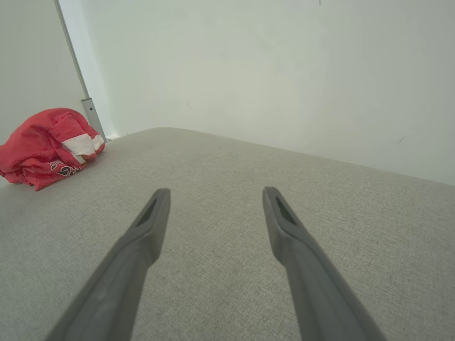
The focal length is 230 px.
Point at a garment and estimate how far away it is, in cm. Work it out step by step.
Location: (44, 147)
Endpoints: (9, 181), (85, 119)
Span in the image = √((85 - 9)² + (181 - 119)²) = 98 px
True span ≈ 17.1 cm
Distance from the camera = focal length · true span / span in the image = 230 · 17.1 / 98 = 40.1 cm
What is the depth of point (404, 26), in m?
0.37
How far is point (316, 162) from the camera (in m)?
0.37
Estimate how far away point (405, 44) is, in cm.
37.5
